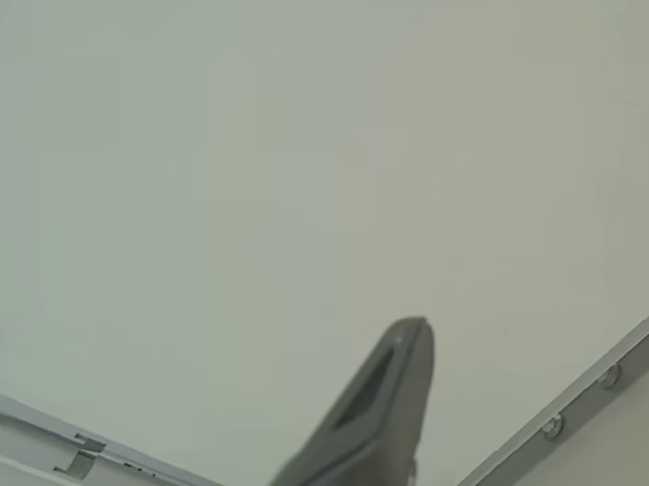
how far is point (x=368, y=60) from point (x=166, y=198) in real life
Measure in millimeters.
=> roughly 234 mm
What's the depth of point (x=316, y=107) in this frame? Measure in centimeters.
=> roughly 62.5 cm
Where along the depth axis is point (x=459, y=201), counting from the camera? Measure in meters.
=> roughly 0.648 m
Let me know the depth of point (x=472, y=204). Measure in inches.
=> roughly 25.5 in
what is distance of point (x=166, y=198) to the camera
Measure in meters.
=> roughly 0.696 m
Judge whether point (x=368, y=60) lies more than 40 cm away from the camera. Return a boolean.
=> true
